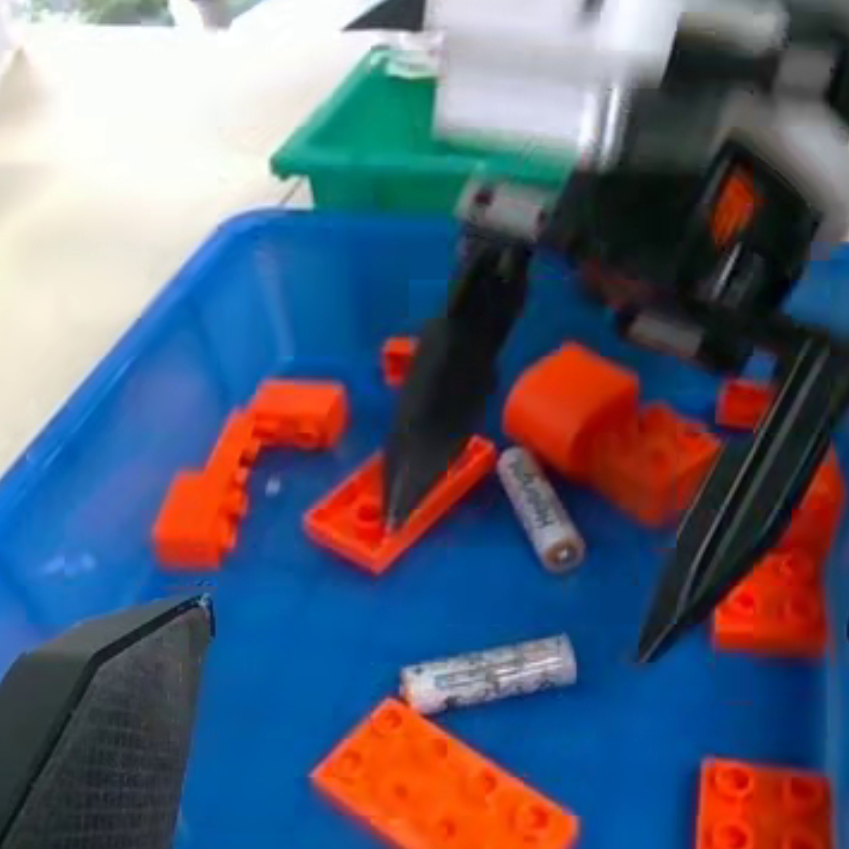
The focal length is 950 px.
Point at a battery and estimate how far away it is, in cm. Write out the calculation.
Pixel: (520, 668)
Edges: (403, 693), (574, 657)
Apparent span = sqrt((574 - 403)**2 + (693 - 657)**2) = 175 px
Physical span ~ 4.5 cm
Depth = focal length * physical span / apparent span = 950 * 4.5 / 175 = 24.4 cm
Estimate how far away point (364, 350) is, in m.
0.357
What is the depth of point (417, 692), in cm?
24.2
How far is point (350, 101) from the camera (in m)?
0.382
